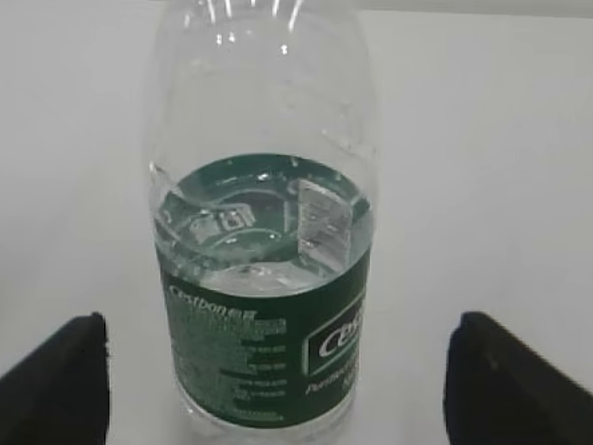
Comparing point (x=305, y=250) with point (x=460, y=441), the object at greater depth is point (x=305, y=250).
Comparing point (x=184, y=63) with point (x=458, y=153), the object at greater depth is point (x=184, y=63).
Comparing point (x=409, y=393) with point (x=522, y=356), the object at greater depth is point (x=409, y=393).
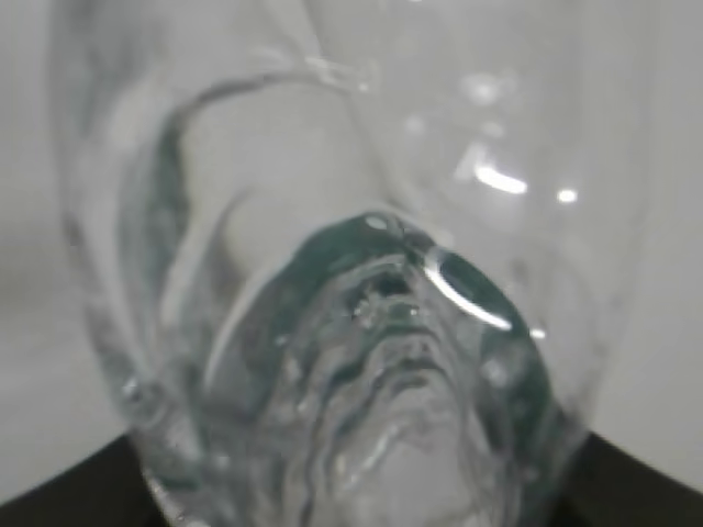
Comparing point (x=55, y=23) with point (x=24, y=296), the object at greater depth is point (x=55, y=23).
Comparing point (x=678, y=313) with point (x=54, y=174), the object at greater depth is point (x=678, y=313).
Comparing point (x=11, y=453) with point (x=580, y=79), the object at greater depth is point (x=580, y=79).
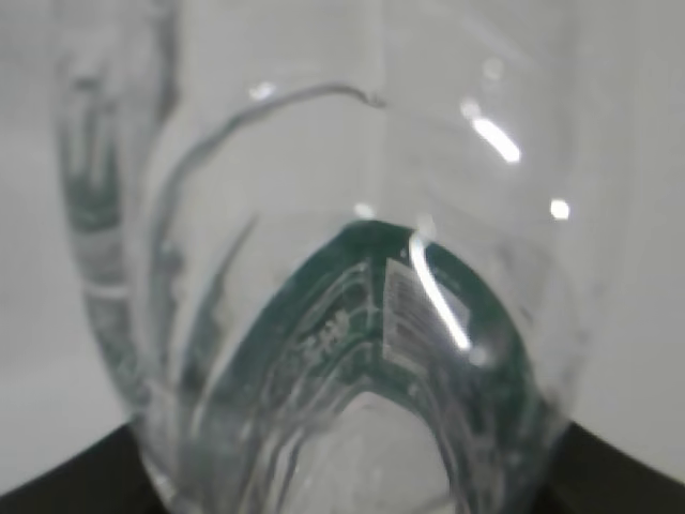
Comparing point (x=669, y=360) with point (x=3, y=335), the object at greater depth is point (x=669, y=360).
Comparing point (x=628, y=395) with point (x=31, y=360), the object at greater depth is point (x=628, y=395).
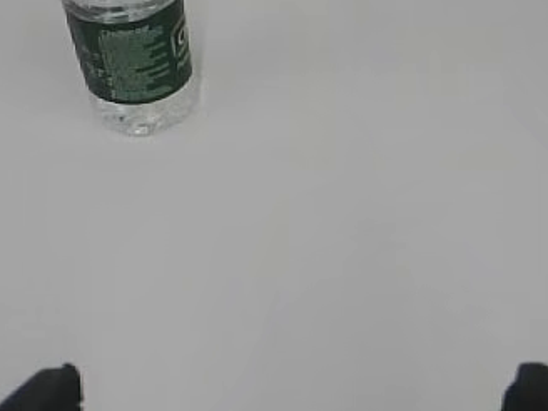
Comparing point (x=156, y=251) with point (x=502, y=77), the object at greater depth is point (x=502, y=77).
